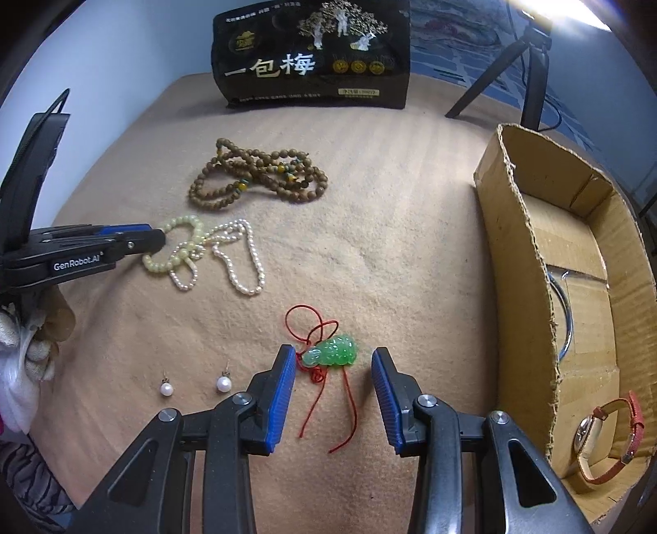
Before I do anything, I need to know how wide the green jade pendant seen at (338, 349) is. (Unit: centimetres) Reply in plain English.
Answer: The estimated width of the green jade pendant seen at (338, 349) is 1.4 cm.
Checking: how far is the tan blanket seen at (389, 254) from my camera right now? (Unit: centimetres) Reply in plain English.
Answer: The range from the camera to the tan blanket seen at (389, 254) is 15.7 cm.
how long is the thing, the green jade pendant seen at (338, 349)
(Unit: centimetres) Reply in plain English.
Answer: At full length, the green jade pendant seen at (338, 349) measures close to 2.7 cm.
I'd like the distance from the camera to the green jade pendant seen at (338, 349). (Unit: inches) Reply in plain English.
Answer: The green jade pendant seen at (338, 349) sits 5.1 in from the camera.
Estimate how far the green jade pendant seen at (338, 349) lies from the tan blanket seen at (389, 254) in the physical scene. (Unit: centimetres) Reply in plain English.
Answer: The estimated distance from the green jade pendant seen at (338, 349) to the tan blanket seen at (389, 254) is 6.8 cm.
